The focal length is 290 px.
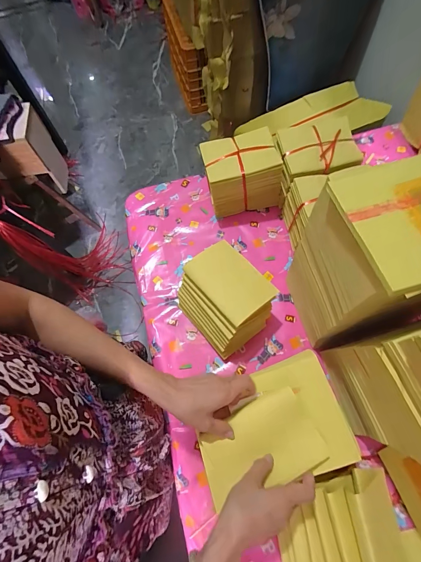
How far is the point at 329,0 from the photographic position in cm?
91.1

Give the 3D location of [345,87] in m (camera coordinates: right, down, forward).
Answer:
(0.474, -0.681, 1.008)

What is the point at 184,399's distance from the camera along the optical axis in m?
0.394

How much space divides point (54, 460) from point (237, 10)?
125.6cm

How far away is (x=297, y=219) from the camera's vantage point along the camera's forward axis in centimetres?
62.6

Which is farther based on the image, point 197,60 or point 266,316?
point 197,60

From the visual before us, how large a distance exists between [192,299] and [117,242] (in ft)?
3.670

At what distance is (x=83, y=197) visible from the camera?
168.6 cm

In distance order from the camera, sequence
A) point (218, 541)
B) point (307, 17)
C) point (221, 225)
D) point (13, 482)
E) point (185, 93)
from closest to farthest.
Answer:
point (13, 482), point (218, 541), point (221, 225), point (307, 17), point (185, 93)

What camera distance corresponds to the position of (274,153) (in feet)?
2.040

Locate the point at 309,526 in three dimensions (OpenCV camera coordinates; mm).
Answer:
(155, 385, 449)

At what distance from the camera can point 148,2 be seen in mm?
1897

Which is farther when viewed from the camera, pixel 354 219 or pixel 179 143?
pixel 179 143

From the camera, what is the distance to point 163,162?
5.563 feet

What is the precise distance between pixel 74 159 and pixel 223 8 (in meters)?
1.144

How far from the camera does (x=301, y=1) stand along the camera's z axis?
0.883 meters

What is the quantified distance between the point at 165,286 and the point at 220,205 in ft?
0.758

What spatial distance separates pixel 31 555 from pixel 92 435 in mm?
98

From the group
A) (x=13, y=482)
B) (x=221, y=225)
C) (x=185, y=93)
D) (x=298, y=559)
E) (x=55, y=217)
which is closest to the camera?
(x=13, y=482)

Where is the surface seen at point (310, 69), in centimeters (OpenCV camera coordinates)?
(40.0, -84.8, 114.8)

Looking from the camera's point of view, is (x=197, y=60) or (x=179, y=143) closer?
(x=197, y=60)

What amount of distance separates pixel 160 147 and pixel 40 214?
79.7 centimetres

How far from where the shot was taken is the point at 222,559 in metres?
0.315
